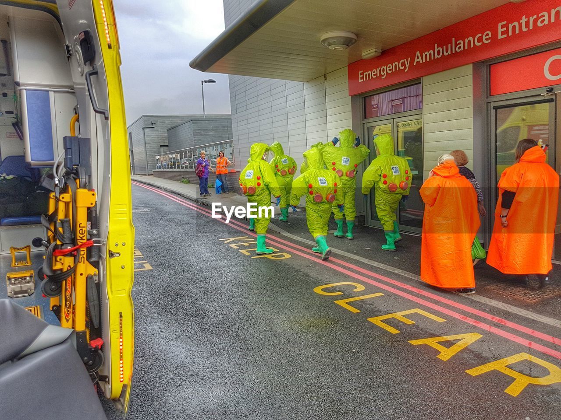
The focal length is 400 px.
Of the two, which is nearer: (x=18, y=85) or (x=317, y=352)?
(x=18, y=85)

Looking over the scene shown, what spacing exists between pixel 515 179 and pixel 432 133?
3.00 metres

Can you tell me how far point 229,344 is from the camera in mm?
3936

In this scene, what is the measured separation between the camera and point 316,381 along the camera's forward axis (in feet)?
10.7

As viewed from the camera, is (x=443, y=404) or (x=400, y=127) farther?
(x=400, y=127)

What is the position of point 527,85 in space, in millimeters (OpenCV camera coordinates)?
(3761, -1899, 6082)

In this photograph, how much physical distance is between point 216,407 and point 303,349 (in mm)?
1111

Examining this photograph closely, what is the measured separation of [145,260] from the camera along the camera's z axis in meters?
7.31

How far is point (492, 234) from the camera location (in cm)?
540

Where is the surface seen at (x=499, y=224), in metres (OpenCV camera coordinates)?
(2.88, 0.19, 5.25)

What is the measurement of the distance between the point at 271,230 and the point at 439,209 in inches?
212

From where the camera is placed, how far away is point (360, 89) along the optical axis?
30.7 ft

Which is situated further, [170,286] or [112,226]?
[170,286]

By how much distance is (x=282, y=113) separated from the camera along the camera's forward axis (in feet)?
43.2

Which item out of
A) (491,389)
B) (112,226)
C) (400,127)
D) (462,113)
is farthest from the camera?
(400,127)

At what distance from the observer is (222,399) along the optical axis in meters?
3.03

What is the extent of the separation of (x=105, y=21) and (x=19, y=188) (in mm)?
3596

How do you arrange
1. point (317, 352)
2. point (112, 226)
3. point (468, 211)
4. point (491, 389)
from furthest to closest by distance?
point (468, 211), point (317, 352), point (491, 389), point (112, 226)

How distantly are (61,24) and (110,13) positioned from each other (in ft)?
3.36

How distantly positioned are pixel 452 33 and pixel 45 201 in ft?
23.0

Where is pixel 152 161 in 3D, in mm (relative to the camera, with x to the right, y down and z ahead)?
(-12769, -4824, 39781)

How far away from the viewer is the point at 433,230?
5.12 m

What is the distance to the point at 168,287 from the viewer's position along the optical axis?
5.79 meters
